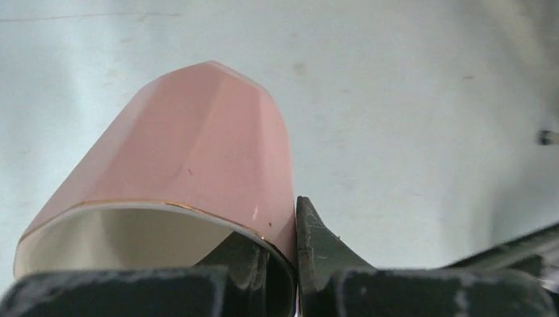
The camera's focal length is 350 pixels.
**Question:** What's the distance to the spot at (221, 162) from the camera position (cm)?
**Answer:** Maybe 11 cm.

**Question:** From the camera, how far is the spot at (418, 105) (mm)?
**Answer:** It's 395 mm away.

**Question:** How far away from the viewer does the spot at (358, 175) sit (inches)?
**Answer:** 15 in.

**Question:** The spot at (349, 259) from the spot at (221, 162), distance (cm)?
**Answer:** Roughly 5 cm in a straight line.

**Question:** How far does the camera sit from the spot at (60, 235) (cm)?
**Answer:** Its depth is about 11 cm.

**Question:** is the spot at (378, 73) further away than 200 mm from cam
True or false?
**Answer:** true

